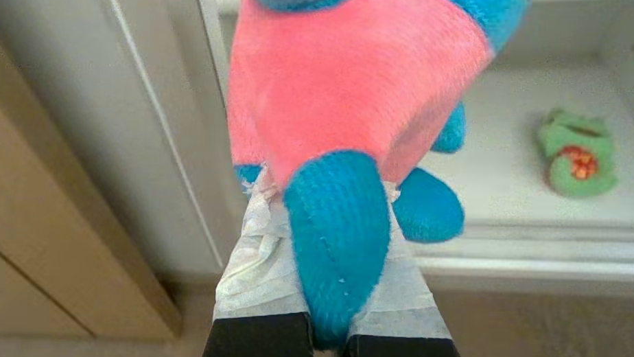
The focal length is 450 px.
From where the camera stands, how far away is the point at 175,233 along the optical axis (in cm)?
70.2

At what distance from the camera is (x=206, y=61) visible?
56.9 cm

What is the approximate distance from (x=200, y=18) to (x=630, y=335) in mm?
842

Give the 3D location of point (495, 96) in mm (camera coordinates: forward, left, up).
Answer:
(1043, -393, 182)

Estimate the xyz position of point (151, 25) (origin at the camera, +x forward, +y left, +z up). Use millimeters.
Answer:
(445, 170, 158)

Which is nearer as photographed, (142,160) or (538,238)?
(142,160)

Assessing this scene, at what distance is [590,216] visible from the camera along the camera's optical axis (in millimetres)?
847

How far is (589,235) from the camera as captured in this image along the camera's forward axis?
832 millimetres

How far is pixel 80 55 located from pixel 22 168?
12.8 centimetres

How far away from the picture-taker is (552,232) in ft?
2.745

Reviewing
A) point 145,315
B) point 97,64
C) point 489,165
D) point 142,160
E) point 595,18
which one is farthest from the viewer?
point 595,18

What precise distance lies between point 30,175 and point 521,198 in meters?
0.807

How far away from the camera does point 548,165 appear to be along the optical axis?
0.886 metres

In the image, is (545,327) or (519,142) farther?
(519,142)

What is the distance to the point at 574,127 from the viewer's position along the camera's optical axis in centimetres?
87.1

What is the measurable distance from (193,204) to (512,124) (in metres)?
0.700

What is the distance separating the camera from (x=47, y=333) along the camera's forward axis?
2.506 feet

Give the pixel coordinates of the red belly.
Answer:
(350, 68)
